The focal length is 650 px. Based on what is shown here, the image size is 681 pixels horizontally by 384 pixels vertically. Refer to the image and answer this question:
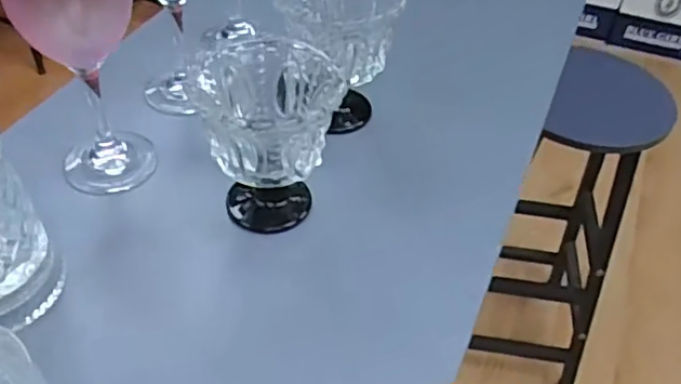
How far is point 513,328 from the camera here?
1.52m

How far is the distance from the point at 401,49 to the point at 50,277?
0.46 metres

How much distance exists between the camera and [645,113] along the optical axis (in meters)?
1.03

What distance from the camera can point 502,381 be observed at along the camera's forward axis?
1394mm

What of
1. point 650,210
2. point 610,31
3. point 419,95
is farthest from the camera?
point 610,31

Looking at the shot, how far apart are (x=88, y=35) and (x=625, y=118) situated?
863 mm

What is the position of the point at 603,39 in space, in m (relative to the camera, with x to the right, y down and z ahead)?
(0.903, -0.523, 2.285)

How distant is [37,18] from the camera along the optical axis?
0.40 metres

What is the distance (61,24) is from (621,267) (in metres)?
1.46

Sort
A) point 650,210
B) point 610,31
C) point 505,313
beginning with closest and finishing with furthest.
1. point 505,313
2. point 650,210
3. point 610,31

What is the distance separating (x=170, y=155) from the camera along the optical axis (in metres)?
0.51

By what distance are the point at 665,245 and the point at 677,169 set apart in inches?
9.86

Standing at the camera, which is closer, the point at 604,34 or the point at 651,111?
the point at 651,111

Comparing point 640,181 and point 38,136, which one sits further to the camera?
point 640,181

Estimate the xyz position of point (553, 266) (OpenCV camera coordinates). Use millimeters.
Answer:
(506, 178, 1557)

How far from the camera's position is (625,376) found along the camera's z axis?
143.4 centimetres

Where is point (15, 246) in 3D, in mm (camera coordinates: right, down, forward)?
(-190, 32, 371)

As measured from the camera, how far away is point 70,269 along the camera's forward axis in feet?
1.37

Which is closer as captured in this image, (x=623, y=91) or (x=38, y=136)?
(x=38, y=136)

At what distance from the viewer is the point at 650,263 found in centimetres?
160.3

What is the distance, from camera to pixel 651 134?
40.77 inches

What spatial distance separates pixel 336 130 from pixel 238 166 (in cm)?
15.6

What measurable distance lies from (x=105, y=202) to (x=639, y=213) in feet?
5.37
